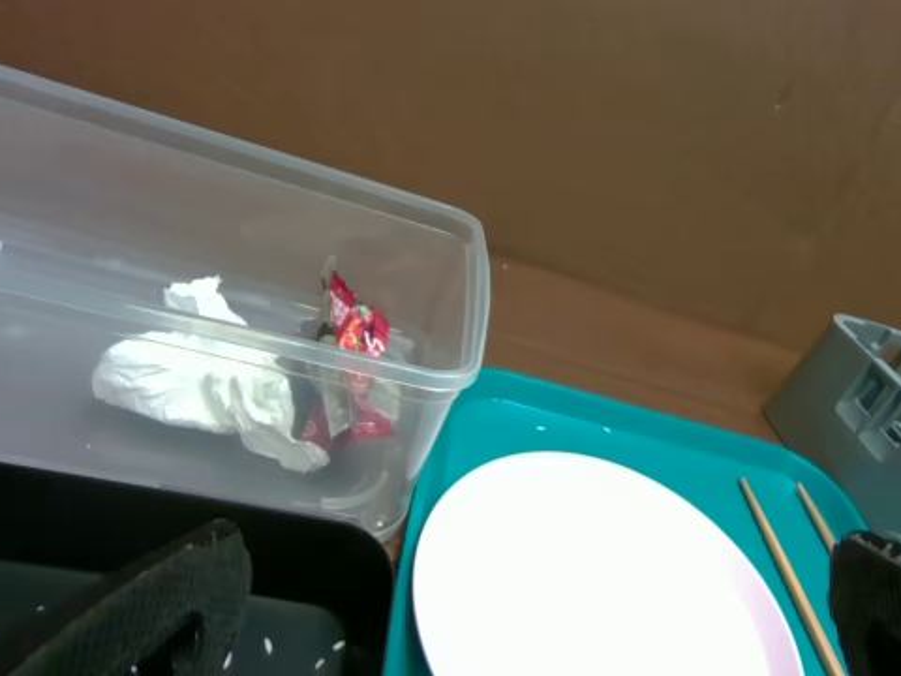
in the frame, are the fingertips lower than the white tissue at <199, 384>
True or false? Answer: true
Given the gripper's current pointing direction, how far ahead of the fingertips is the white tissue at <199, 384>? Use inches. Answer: roughly 6.7 inches
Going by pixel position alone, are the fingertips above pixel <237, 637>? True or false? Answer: true
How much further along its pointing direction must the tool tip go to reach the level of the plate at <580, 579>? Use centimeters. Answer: roughly 14.6 centimeters
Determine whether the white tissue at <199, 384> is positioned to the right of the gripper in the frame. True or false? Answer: false
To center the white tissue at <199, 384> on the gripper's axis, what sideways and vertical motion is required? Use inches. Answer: left: 6.2 inches, then down: 2.7 inches
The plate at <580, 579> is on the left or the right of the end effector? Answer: right
